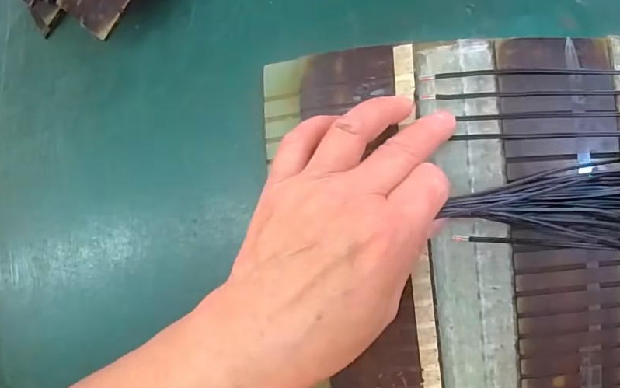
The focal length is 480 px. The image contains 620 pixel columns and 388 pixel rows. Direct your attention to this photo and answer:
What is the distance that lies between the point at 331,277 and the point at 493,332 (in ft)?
0.37

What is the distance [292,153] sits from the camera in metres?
0.22

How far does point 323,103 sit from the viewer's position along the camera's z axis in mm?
261

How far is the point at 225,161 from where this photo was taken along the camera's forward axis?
11.20 inches

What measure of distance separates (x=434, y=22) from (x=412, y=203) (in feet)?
0.40

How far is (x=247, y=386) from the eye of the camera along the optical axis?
187 millimetres

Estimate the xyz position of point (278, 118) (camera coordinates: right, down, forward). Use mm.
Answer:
(-19, -43, 273)

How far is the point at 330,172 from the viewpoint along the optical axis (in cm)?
20.2

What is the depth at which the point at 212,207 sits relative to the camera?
28.7 cm

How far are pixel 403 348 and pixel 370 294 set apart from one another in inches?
3.13

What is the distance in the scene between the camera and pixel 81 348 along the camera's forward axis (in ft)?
1.04

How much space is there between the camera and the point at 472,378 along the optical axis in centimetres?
23.9

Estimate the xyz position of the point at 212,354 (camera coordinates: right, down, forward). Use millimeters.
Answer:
(-44, 65, 193)

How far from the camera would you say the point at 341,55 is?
257mm

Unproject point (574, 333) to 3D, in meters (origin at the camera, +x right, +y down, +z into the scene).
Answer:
(0.142, 0.075, 0.223)
